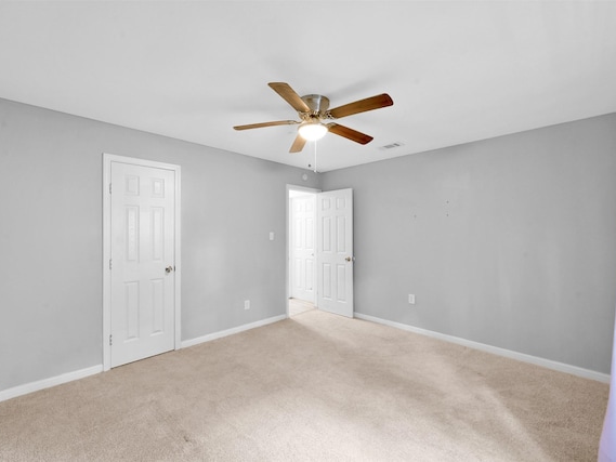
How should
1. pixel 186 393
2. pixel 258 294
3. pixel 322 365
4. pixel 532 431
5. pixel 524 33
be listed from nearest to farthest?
pixel 524 33 < pixel 532 431 < pixel 186 393 < pixel 322 365 < pixel 258 294

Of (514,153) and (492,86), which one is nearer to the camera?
(492,86)

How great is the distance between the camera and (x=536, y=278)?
3.26 metres

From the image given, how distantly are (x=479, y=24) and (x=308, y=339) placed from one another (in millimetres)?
3434

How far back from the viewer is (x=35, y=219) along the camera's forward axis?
2494 mm

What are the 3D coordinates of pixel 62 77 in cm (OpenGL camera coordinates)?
(-174, 108, -206)

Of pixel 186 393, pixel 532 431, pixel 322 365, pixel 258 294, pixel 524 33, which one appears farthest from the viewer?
pixel 258 294

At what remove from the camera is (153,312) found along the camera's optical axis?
324 cm

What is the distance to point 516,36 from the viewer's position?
1.75m

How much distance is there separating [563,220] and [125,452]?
414 centimetres

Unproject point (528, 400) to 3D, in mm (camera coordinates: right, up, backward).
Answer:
(1778, -1374, -2517)

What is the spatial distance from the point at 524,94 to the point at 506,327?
7.91 feet

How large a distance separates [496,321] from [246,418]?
9.58 ft

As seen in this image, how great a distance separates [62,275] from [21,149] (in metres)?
1.12

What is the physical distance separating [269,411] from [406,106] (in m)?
2.73

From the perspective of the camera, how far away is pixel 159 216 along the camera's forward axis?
3.30 metres

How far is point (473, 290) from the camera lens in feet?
12.1

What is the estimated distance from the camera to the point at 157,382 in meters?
2.68

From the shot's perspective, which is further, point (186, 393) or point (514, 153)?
point (514, 153)

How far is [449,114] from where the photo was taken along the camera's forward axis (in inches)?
112

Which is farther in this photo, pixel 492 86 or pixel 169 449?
pixel 492 86

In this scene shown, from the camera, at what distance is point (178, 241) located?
343 centimetres

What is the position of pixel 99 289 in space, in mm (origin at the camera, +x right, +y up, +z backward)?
(-2034, -568, -2844)
